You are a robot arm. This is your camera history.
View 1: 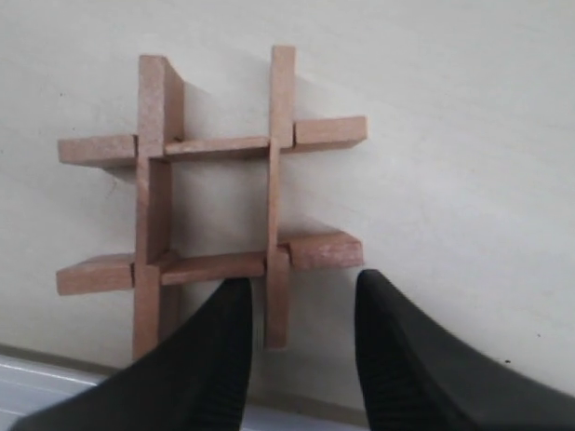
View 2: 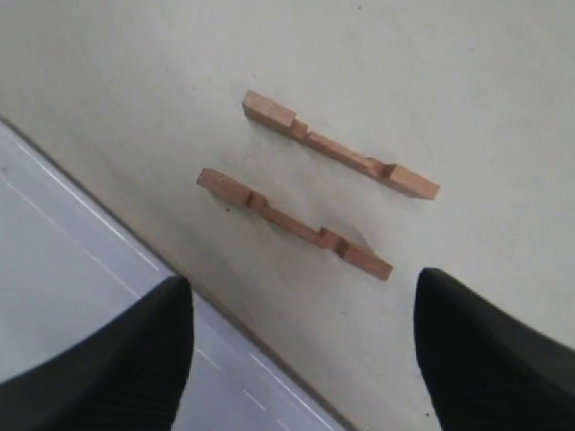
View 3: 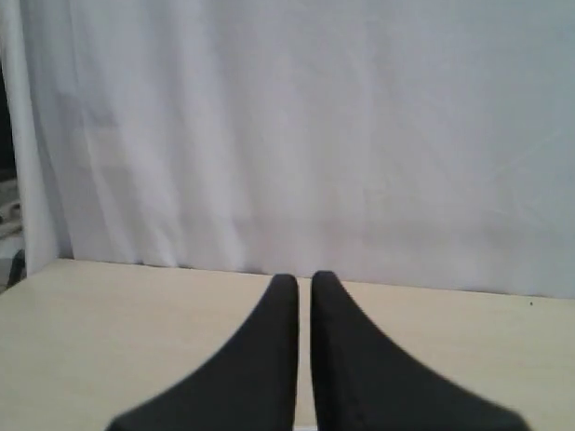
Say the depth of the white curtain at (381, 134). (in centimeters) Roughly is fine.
67 cm
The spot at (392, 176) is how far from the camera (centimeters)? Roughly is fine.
70 cm
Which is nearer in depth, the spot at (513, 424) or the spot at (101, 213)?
the spot at (513, 424)
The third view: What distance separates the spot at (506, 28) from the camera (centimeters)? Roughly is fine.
58 cm
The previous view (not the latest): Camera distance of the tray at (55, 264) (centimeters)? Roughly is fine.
18 cm
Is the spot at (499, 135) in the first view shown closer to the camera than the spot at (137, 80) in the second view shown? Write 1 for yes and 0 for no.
1
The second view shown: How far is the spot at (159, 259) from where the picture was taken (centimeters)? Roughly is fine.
18 cm
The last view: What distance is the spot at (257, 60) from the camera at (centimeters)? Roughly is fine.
68 cm
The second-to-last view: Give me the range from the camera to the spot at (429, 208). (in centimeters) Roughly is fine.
19 cm
